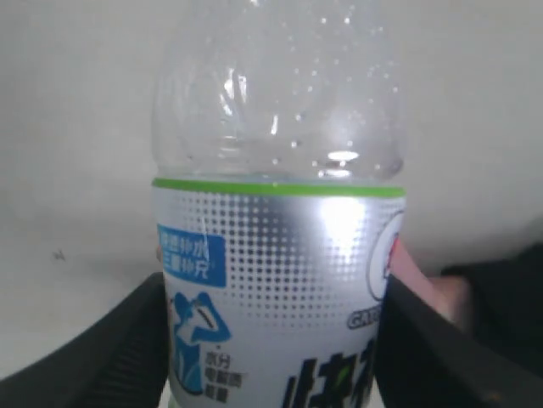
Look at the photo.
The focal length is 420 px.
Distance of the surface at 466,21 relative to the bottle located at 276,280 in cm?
29.1 cm.
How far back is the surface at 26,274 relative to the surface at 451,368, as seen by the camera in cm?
22.6 cm.
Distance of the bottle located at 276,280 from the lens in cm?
8.0 cm.
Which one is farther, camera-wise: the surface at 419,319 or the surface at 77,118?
The surface at 77,118.
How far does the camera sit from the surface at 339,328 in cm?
8.6 cm.
